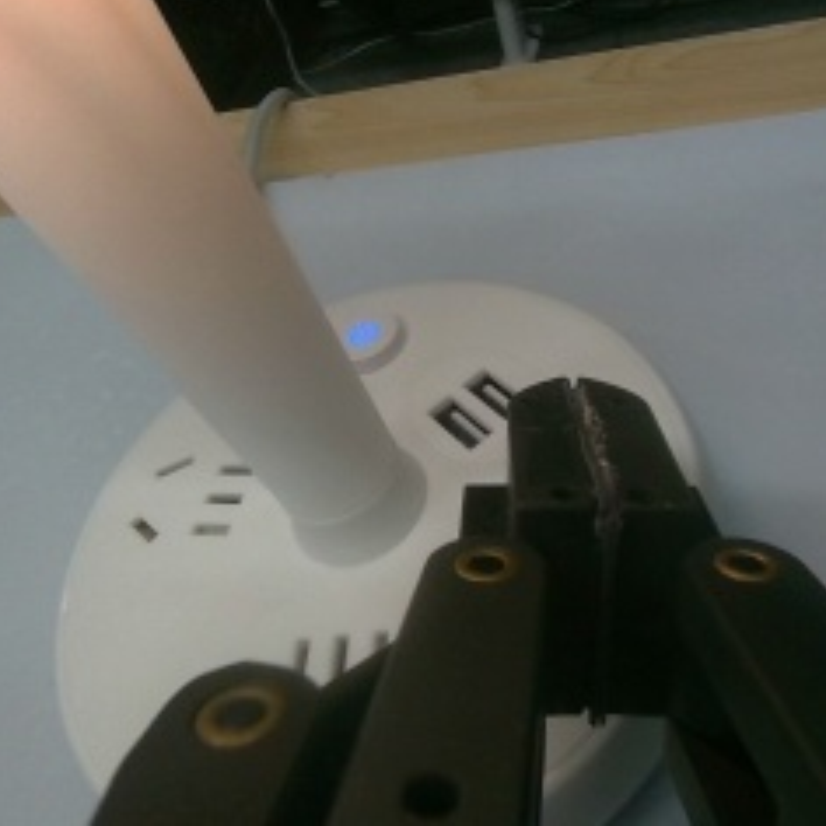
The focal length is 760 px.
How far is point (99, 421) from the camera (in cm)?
20.9
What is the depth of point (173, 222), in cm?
7.7
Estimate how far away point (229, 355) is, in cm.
9.1
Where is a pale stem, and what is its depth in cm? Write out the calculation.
Location: (159, 211)
Edge pixels: (86, 280), (235, 147)
Apparent size = √((235 − 86)² + (280 − 147)²) = 200 px
True size ≈ 2.1 cm
Depth = focal length × true size / apparent size = 760 × 2.1 / 200 = 8.0 cm
